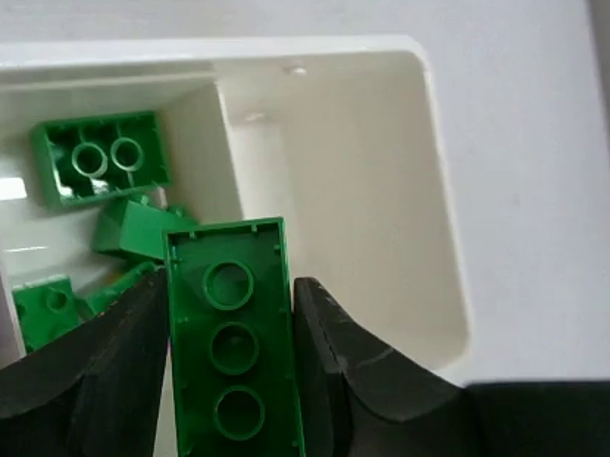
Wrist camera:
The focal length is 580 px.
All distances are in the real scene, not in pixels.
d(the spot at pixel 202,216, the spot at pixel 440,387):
16.4 cm.
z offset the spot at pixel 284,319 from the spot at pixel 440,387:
6.2 cm.
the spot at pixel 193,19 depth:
27.8 cm.
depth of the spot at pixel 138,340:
10.4 cm.
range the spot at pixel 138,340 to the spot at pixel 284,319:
4.5 cm.
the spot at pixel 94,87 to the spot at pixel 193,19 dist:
12.4 cm.
